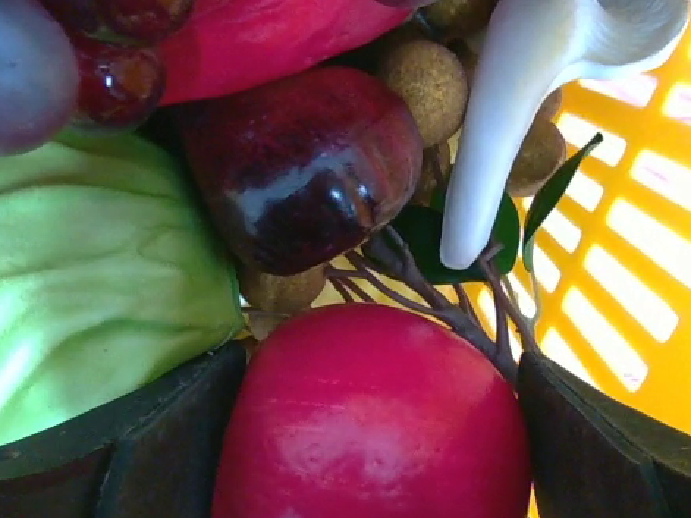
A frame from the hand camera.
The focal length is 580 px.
The camera is separated from the spot at [175, 436] by 0.10 meters.
Comparing the spot at [90, 435] with the spot at [354, 220], the nearer to the camera is the spot at [90, 435].
The spot at [615, 417] sits 0.09 meters from the camera.
The camera sees the spot at [50, 430] at a depth of 0.09 meters.
The distance between the camera and the spot at [367, 107] comes out to 0.12 meters.
The depth of the spot at [19, 320] is 0.09 meters.
The distance of the spot at [50, 430] from the spot at [19, 320] is about 0.02 meters.
